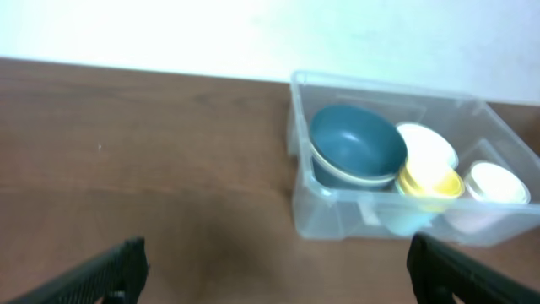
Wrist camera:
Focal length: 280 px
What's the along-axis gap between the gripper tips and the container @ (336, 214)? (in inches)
8.2 inches or so.
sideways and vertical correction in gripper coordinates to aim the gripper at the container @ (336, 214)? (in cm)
Move 8.2 centimeters to the right and 15.2 centimeters down.
